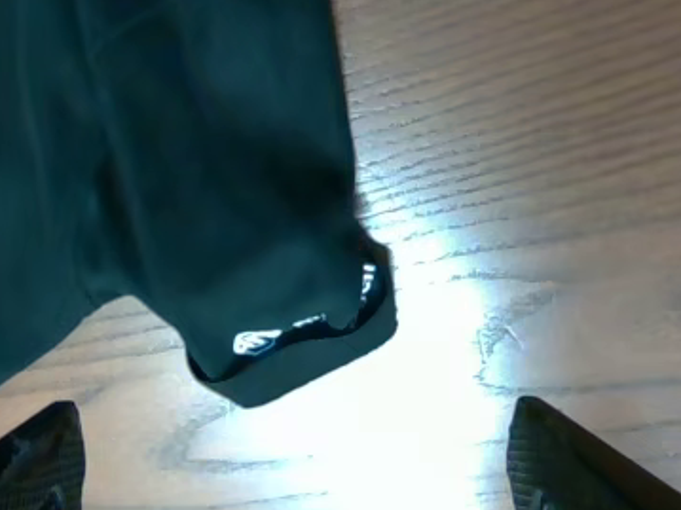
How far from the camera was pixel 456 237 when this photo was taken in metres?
0.234

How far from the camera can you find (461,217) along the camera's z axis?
0.230 metres

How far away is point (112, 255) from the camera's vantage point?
0.769 ft

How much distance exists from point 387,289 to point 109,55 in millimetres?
134

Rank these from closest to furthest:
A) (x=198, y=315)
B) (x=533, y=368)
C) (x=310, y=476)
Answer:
(x=198, y=315) < (x=533, y=368) < (x=310, y=476)

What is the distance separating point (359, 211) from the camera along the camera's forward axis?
0.232m

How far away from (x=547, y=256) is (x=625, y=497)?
172mm

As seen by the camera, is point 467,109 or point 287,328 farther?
point 287,328

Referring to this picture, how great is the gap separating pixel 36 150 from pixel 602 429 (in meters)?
0.252

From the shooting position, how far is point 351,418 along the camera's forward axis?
27.0 centimetres

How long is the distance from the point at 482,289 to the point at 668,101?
9.0 cm

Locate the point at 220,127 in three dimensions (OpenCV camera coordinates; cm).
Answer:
(-4.3, -4.6, 21.9)

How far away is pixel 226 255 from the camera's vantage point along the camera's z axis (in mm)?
229

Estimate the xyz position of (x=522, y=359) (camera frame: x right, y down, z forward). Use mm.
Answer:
(72, 41, 253)

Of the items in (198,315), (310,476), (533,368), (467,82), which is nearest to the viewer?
(467,82)

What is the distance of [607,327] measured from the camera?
0.805 ft

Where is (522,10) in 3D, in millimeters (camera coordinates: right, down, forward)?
(59, -80, 201)

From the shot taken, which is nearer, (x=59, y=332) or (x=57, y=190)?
(x=57, y=190)

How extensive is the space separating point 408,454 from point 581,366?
8.2 cm

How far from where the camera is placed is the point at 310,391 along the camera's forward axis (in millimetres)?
266

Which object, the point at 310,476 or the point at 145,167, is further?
the point at 310,476

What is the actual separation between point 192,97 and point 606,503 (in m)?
0.186

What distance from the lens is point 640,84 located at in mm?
208
